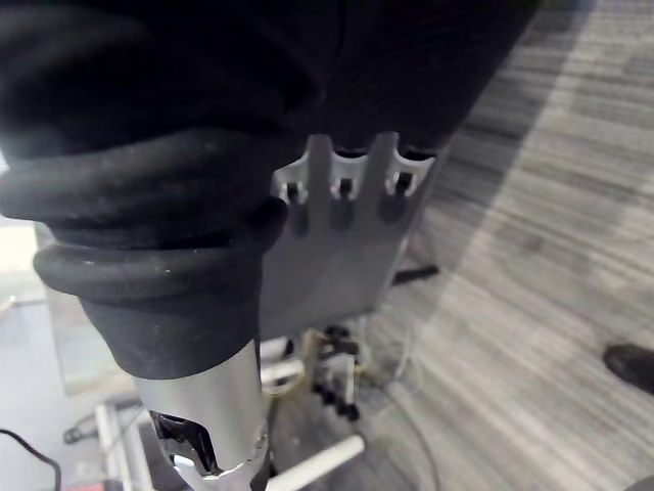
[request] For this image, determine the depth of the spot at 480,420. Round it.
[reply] ~29 inches
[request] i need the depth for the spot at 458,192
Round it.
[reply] ~28 inches
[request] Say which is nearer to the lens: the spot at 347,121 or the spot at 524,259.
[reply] the spot at 347,121
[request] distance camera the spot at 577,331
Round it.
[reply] ~22 inches
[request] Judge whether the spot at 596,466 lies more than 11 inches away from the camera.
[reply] yes
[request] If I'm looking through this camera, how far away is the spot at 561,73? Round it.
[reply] ~21 inches
